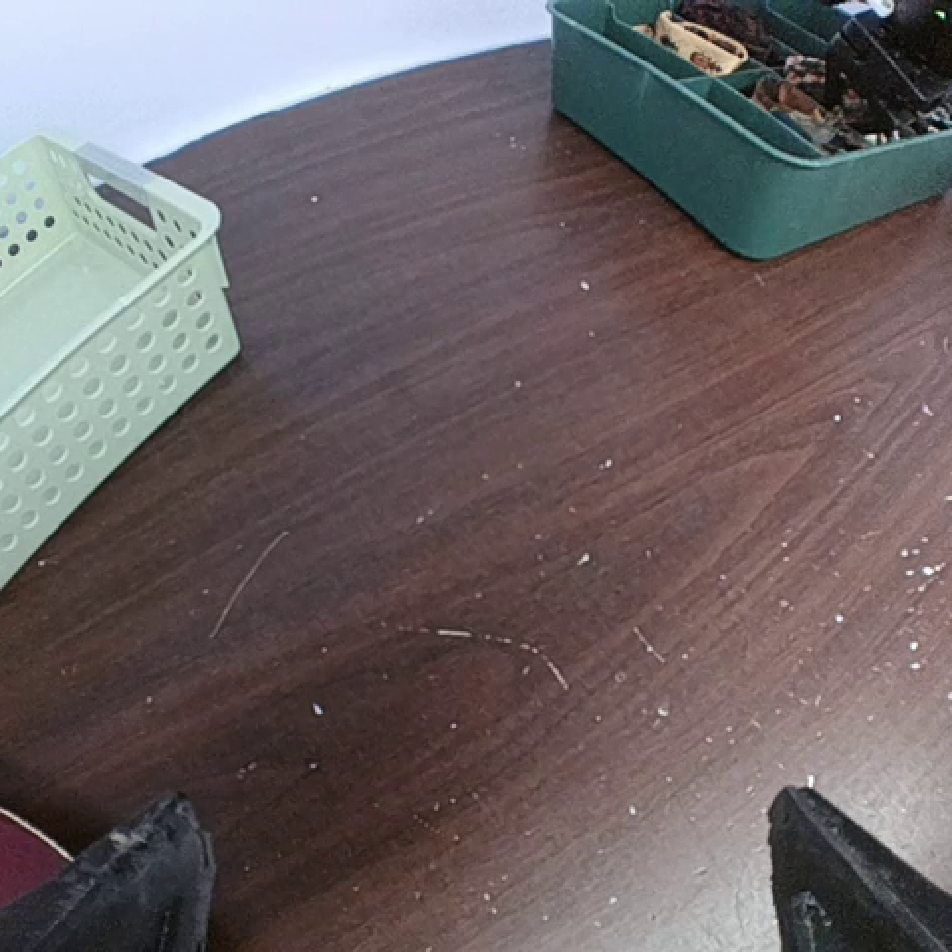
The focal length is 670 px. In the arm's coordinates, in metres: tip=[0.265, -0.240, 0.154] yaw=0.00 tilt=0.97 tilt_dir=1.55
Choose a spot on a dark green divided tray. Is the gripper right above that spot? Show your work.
Dark green divided tray: at (728, 159)
Going straight down, the gripper lands at: (477, 843)
Error right in the image ~ 0.139 m
Error up in the image ~ 0.327 m
Image right, in the arm's axes = (cos(yaw), sin(yaw)) = (cos(0.00), sin(0.00)) = (1.000, 0.000)
Image up, in the arm's axes = (-sin(yaw), cos(yaw)) = (0.000, 1.000)
Move = error right * image right + error up * image up = 0.139 * (1.000, 0.000) + 0.327 * (0.000, 1.000) = (0.139, 0.327) m
New position = tip + move = (0.265, -0.240) + (0.139, 0.327) = (0.404, 0.087) m
Distance to move = sqrt(0.139**2 + 0.327**2) = 0.355 m
Lined up (within 0.02 m)? 0.355 >= 0.02, so no
